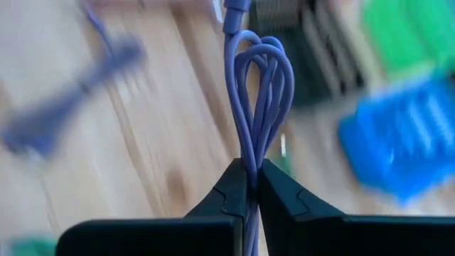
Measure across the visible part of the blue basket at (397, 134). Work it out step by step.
Real size: about 11.9 cm
Edge pixels: (389, 94), (423, 190)
Size in the image = sqrt((423 - 389)^2 + (190 - 94)^2) = 102 px
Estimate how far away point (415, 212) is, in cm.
31.9
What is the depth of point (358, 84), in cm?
34.5
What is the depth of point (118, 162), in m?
0.239
